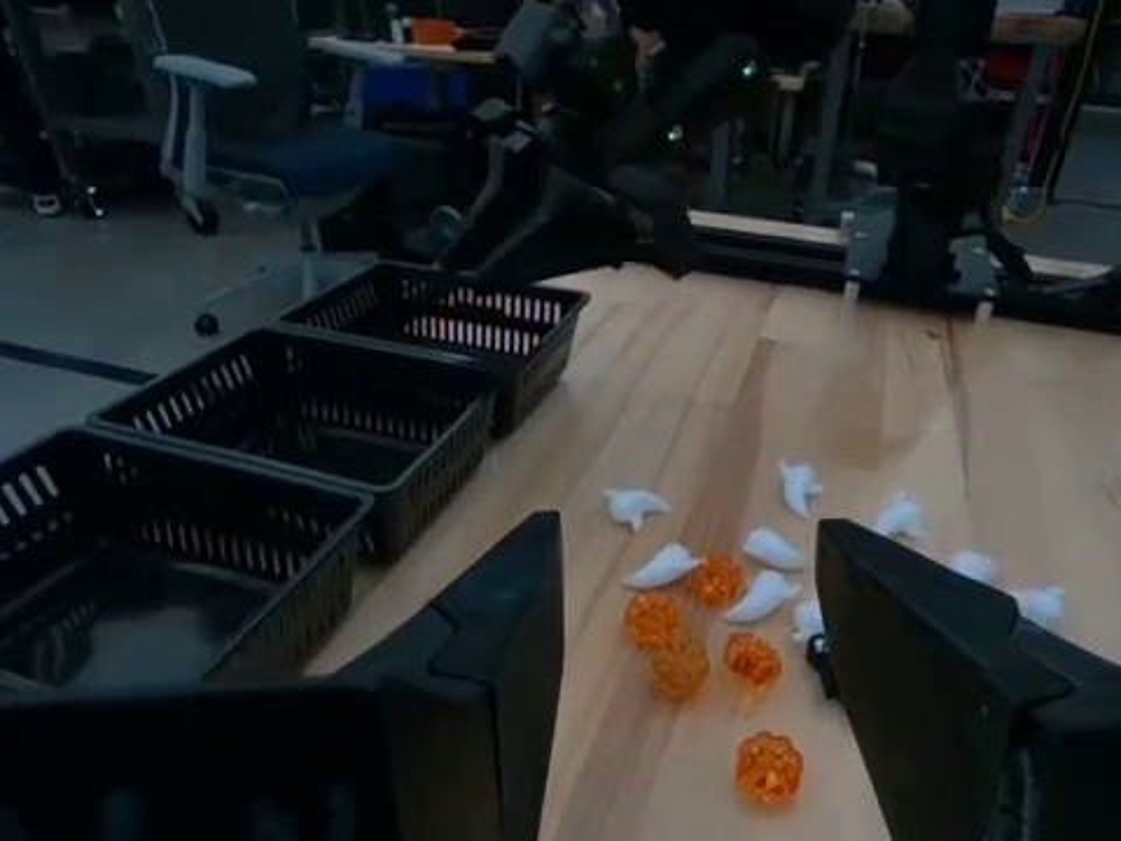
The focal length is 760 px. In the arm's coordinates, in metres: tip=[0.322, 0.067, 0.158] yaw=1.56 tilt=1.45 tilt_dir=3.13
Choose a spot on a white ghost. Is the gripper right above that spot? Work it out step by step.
White ghost: at (764, 547)
Spot straight below the gripper: below the picture
Error right in the picture ≈ 0.045 m
Error up in the picture ≈ 0.196 m
Picture right, in the arm's axes = (cos(yaw), sin(yaw)) = (cos(1.56), sin(1.56)) = (0.011, 1.000)
Picture up, in the arm's axes = (-sin(yaw), cos(yaw)) = (-1.000, 0.011)
Move = error right × picture right + error up × picture up = 0.045 × (0.011, 1.000) + 0.196 × (-1.000, 0.011) = (-0.196, 0.047) m
Target = tip + move = (0.322, 0.067) + (-0.196, 0.047) = (0.126, 0.114) m
Length of the move = √((-0.196)² + 0.047²) = 0.202 m
Lined up (within 0.02 m)? 0.202 ≥ 0.02, so no
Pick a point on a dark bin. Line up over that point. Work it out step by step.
Dark bin: at (330, 409)
Spot straight below the gripper: below the picture
Error right in the picture ≈ -0.190 m
Error up in the picture ≈ 0.292 m
Picture right, in the arm's axes = (cos(yaw), sin(yaw)) = (cos(1.56), sin(1.56)) = (0.011, 1.000)
Picture up, in the arm's axes = (-sin(yaw), cos(yaw)) = (-1.000, 0.011)
Move = error right × picture right + error up × picture up = -0.190 × (0.011, 1.000) + 0.292 × (-1.000, 0.011) = (-0.294, -0.187) m
Target = tip + move = (0.322, 0.067) + (-0.294, -0.187) = (0.028, -0.120) m
Length of the move = √((-0.294)² + (-0.187)²) = 0.348 m
Lined up already (within 0.02 m)? 0.348 ≥ 0.02, so no
